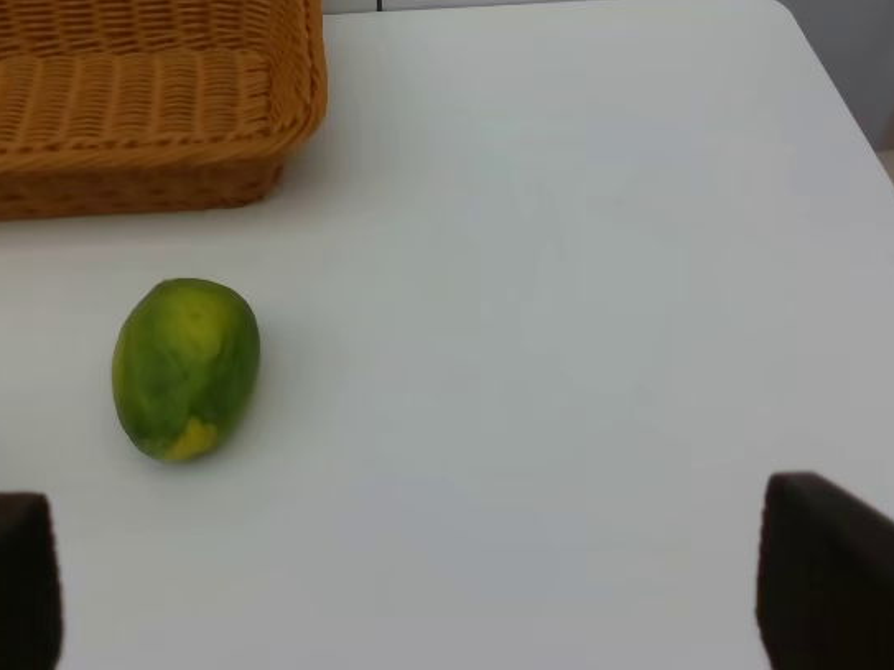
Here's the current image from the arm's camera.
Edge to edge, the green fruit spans 61 millimetres.
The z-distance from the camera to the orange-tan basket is 623 millimetres.
